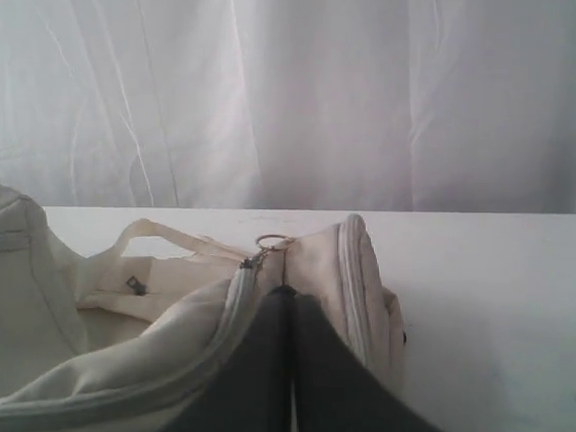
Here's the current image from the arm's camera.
The spot at pixel (105, 198) lies at roughly 970 mm from the camera.
The spot at pixel (433, 173) lies at roughly 780 mm from the camera.
The spot at pixel (141, 13) lies at roughly 767 mm from the camera.
The spot at pixel (433, 255) lies at roughly 636 mm from the camera.
The spot at pixel (189, 20) lies at roughly 752 mm from the camera.
The spot at pixel (350, 375) lies at roughly 82 mm from the camera.
